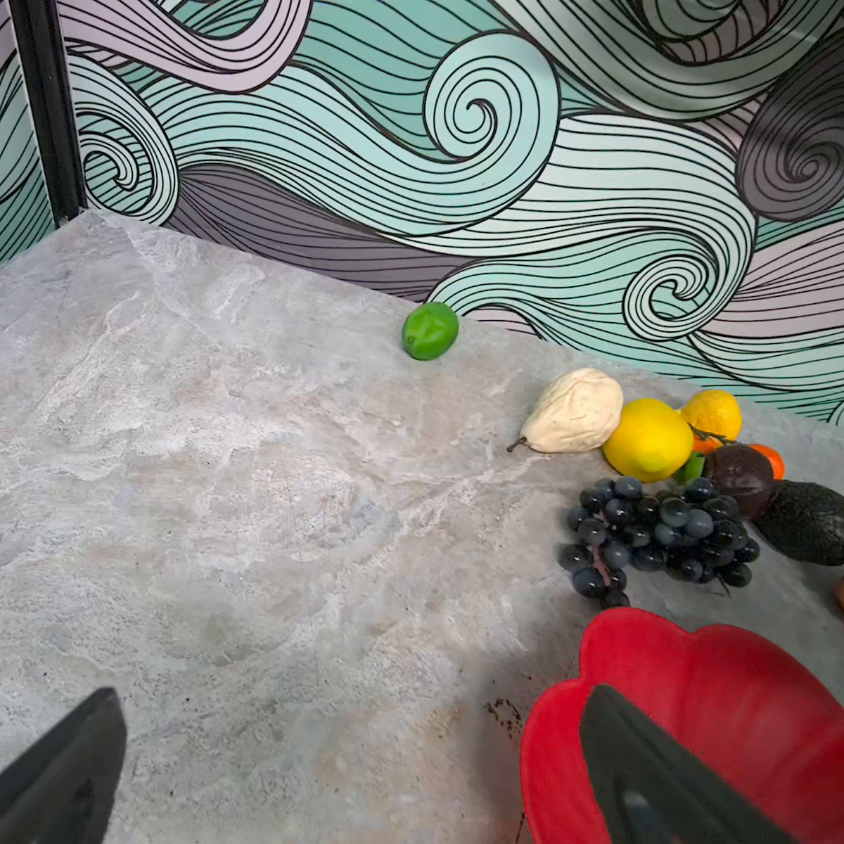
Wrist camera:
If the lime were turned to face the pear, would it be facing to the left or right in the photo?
right
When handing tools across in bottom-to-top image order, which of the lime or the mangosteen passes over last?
the lime
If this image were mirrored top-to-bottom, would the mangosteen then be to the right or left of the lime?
right
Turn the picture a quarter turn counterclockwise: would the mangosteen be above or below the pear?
above
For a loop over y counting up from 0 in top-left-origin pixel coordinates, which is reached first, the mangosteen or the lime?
the lime
